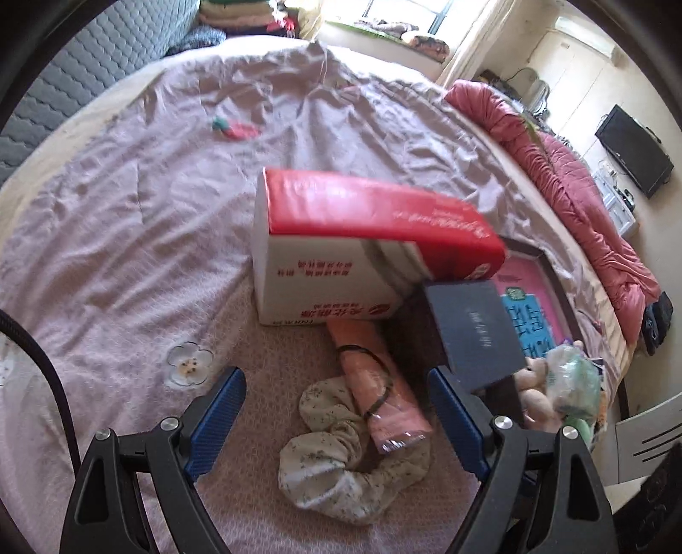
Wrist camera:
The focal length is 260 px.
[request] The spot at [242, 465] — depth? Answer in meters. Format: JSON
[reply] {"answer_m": 0.123}
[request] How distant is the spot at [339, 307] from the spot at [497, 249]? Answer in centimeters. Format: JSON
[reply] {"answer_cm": 12.6}
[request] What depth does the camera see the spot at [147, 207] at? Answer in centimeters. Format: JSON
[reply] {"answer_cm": 17.9}
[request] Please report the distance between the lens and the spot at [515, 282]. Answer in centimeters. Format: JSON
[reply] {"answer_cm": 28.6}
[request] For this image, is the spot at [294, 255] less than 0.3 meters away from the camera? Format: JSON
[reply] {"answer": true}
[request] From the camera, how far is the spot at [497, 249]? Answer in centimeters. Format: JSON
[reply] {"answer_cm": 16.8}
